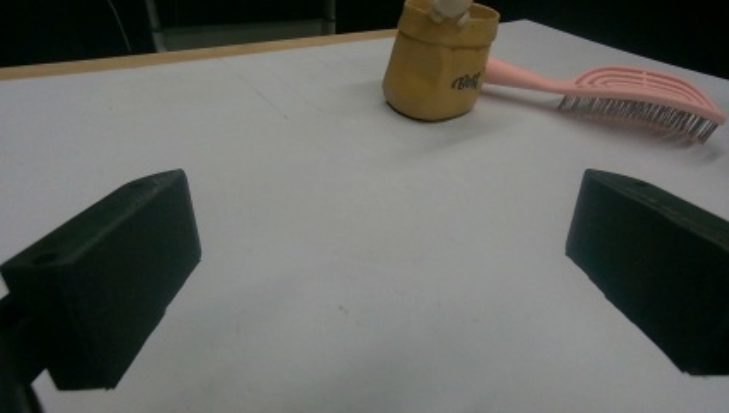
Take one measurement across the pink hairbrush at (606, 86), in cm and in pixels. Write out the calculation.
Real size ~ 4.5 cm
Opposite edges: (599, 117), (611, 67)
Apparent size = sqrt((611 - 599)**2 + (117 - 67)**2) = 51 px
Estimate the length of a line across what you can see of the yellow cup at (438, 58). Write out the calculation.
Real size ~ 7.1 cm
Opposite edges: (394, 47), (482, 70)
Apparent size = sqrt((482 - 394)**2 + (70 - 47)**2) = 91 px
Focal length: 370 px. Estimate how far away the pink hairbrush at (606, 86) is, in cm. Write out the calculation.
Depth = focal length * real size / apparent size = 370 * 4.5 / 51 = 32.6 cm
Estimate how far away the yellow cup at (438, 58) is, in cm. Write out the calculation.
Depth = focal length * real size / apparent size = 370 * 7.1 / 91 = 28.9 cm
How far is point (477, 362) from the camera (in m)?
0.144
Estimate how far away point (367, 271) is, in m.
0.176
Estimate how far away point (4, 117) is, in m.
0.253
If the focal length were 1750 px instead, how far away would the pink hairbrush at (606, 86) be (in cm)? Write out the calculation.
Depth = focal length * real size / apparent size = 1750 * 4.5 / 51 = 154.4 cm
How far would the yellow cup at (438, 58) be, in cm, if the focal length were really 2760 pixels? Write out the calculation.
Depth = focal length * real size / apparent size = 2760 * 7.1 / 91 = 215.3 cm
